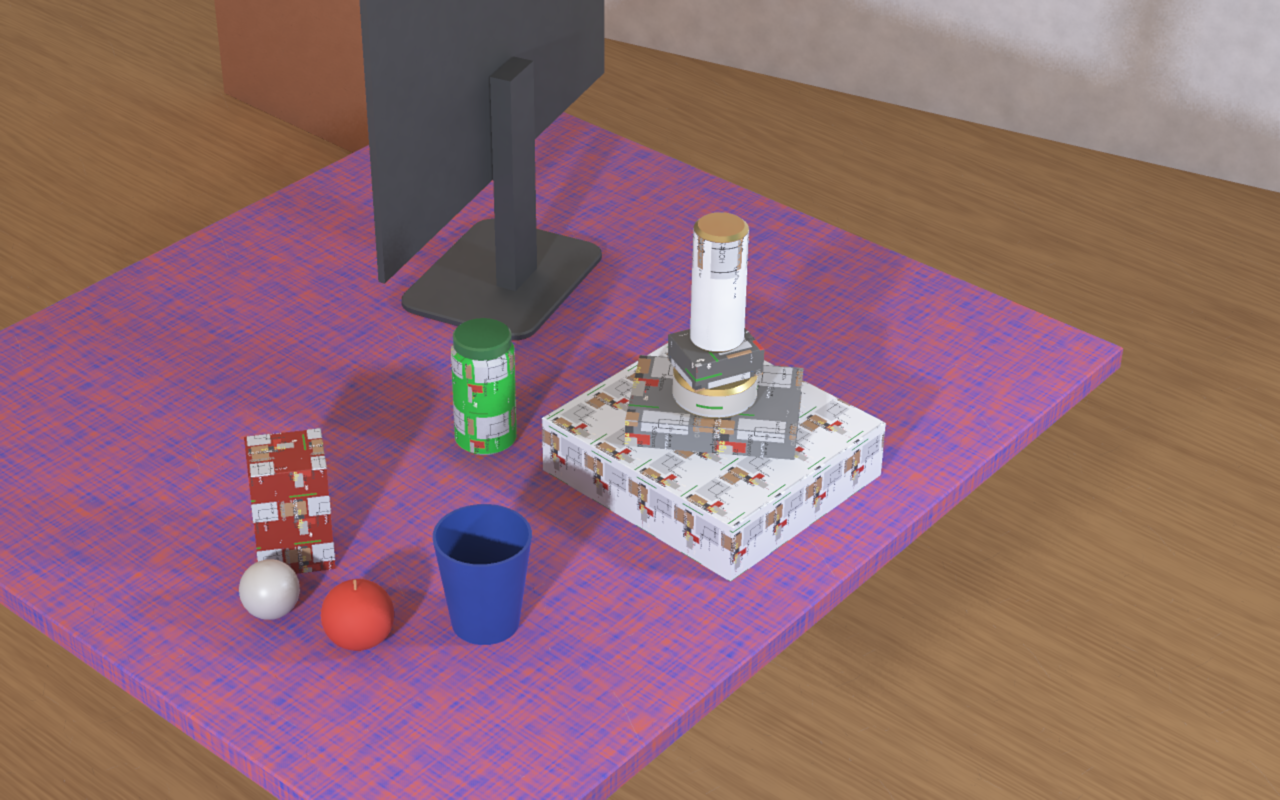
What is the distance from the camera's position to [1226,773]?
3.004m

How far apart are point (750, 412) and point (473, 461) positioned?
30.4 centimetres

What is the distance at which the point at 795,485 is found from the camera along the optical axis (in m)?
2.157

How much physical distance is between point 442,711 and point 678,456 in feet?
1.224

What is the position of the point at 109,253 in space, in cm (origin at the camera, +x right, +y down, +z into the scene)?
(-98.0, -27.1, 406.2)

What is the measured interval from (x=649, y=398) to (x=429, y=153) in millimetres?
358

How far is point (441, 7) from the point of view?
225.3 centimetres

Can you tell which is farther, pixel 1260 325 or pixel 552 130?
pixel 1260 325

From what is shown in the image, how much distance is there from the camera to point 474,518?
2065 mm

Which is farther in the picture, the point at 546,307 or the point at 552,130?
the point at 552,130

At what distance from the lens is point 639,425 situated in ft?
7.178

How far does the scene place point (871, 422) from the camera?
7.356 feet

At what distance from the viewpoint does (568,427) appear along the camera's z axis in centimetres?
222.9

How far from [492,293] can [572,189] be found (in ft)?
0.892

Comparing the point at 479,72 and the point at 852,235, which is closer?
the point at 479,72

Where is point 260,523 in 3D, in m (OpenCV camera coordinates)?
(-0.362, 0.118, 2.097)

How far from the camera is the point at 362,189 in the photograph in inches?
108.22

